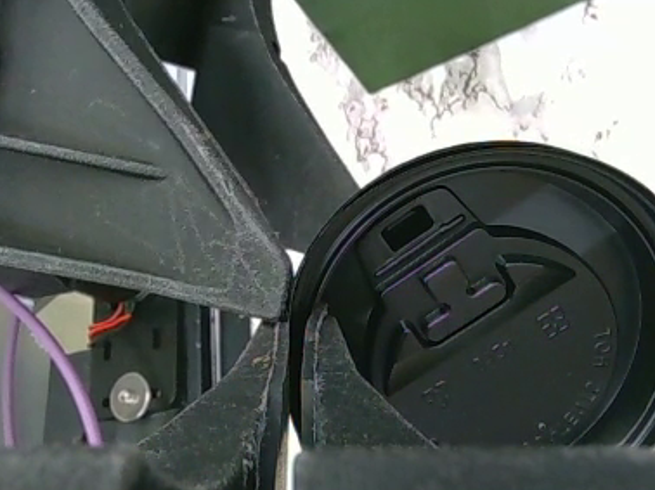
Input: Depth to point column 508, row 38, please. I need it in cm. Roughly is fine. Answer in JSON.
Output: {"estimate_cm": 39}
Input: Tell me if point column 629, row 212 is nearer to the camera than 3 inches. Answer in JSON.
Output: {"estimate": false}
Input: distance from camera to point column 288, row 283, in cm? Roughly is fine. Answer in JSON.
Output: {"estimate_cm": 13}
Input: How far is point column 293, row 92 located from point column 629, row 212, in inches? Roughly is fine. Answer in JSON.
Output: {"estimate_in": 5}
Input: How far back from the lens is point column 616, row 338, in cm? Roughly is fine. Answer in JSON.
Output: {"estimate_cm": 15}
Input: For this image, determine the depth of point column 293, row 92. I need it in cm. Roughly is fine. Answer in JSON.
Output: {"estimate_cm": 22}
